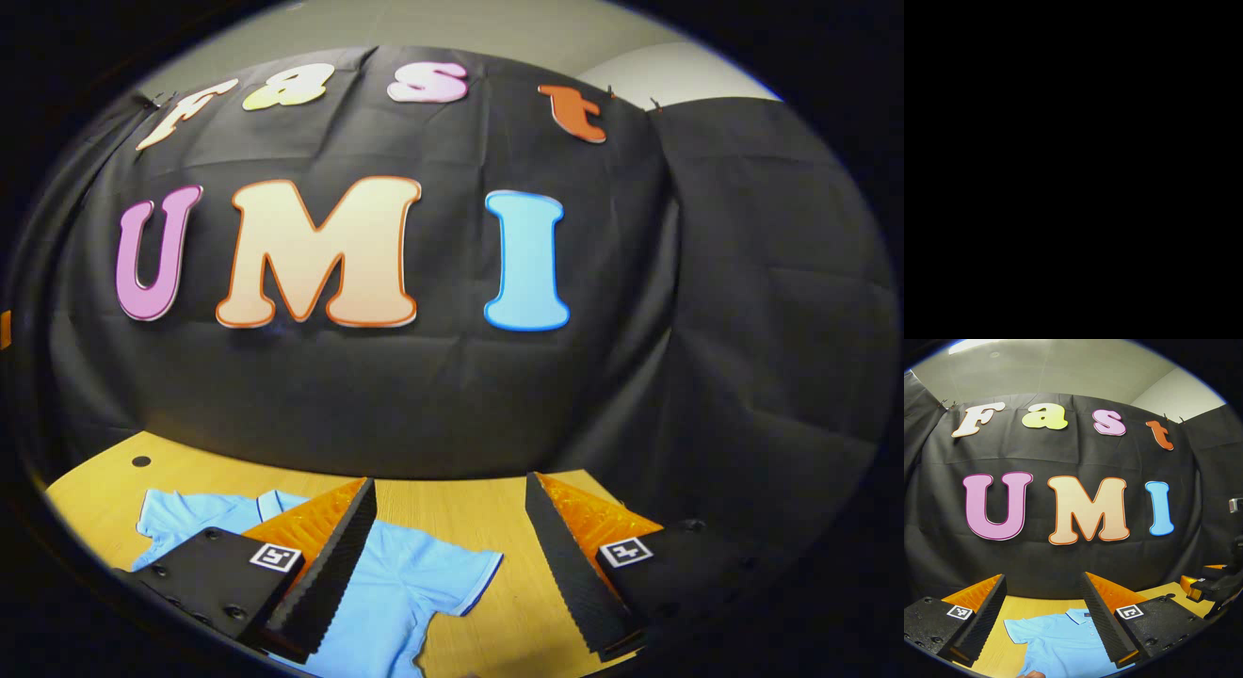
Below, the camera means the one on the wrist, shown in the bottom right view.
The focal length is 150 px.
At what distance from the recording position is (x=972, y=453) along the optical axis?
1.839 feet

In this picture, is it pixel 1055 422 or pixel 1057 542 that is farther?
pixel 1055 422

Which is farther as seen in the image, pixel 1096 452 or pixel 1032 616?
pixel 1096 452

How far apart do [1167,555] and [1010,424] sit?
3.571 ft

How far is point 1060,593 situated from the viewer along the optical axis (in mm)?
545

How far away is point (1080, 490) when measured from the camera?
1.921 ft

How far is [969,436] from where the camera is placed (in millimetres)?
578

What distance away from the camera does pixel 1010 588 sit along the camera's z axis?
1.684 feet

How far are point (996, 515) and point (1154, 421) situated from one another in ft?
3.704

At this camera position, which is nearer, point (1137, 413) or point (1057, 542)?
point (1057, 542)

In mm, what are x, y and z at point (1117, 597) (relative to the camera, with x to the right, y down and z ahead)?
(38, 76, 94)

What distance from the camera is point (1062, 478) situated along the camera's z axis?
1.925 ft

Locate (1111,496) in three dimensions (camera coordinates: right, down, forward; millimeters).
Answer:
(157, -57, 596)

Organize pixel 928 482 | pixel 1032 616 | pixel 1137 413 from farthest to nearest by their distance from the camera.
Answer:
pixel 1137 413 > pixel 928 482 > pixel 1032 616

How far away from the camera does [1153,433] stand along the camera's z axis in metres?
0.704

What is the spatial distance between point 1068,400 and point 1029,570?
3.481ft

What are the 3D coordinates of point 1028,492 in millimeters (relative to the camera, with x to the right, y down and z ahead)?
(-173, -70, 557)

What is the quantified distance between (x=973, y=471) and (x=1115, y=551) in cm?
73.0

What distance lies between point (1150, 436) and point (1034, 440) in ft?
2.118

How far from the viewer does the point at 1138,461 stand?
25.55 inches

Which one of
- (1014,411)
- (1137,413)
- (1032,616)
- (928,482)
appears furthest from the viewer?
(1137,413)

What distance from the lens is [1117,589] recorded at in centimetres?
10.8

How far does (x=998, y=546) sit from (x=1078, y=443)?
0.615m
